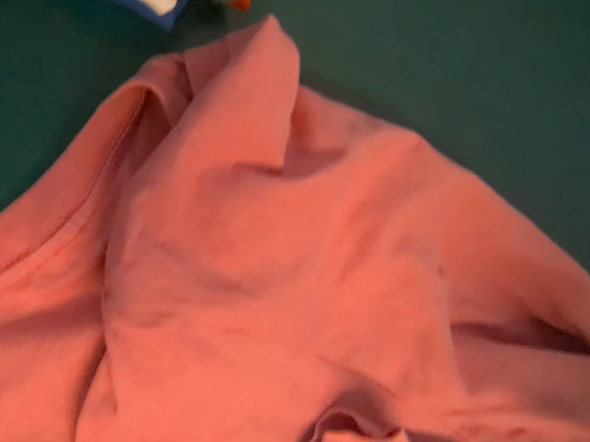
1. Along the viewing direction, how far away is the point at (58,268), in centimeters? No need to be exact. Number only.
19
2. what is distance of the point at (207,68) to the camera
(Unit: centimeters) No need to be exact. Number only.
21
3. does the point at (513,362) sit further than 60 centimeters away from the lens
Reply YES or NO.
NO.
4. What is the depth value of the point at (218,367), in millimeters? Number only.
215
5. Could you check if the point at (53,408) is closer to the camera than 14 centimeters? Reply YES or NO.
NO.
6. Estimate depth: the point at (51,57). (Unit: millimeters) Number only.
189
